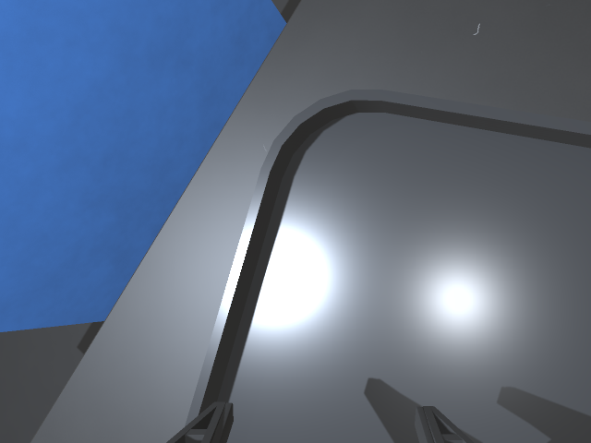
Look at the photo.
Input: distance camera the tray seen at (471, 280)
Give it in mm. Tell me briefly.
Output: That's 181mm.
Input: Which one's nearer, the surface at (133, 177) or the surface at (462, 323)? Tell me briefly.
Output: The surface at (462, 323), I think.
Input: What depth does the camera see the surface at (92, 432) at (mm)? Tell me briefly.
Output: Approximately 243mm.
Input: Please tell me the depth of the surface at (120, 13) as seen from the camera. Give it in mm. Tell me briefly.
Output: It's 539mm away.
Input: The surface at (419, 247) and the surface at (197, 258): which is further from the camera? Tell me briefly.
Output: The surface at (197, 258) is the more distant one.
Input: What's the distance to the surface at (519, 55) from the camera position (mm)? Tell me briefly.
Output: Estimated at 189mm.
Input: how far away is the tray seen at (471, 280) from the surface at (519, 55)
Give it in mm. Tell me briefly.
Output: Around 103mm, point to point.
